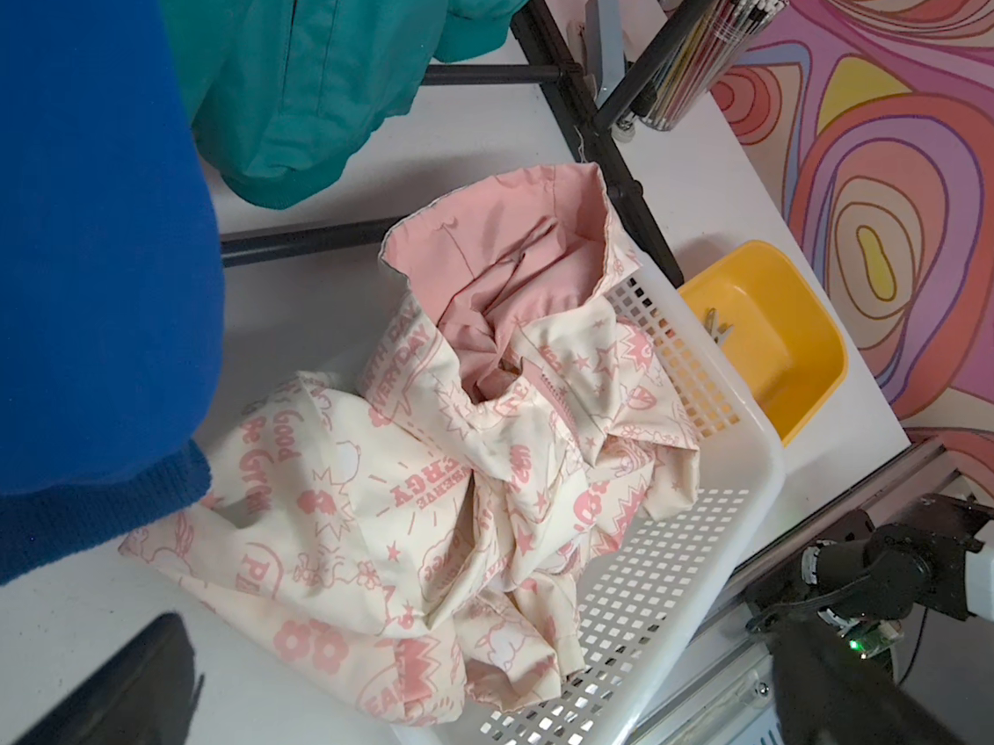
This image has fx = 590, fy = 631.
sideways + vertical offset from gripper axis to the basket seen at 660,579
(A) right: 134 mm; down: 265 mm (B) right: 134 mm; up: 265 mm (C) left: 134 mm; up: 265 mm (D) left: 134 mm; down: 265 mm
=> (A) right: 134 mm; down: 265 mm
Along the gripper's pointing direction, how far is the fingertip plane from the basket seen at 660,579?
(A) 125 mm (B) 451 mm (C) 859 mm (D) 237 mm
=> (D) 237 mm
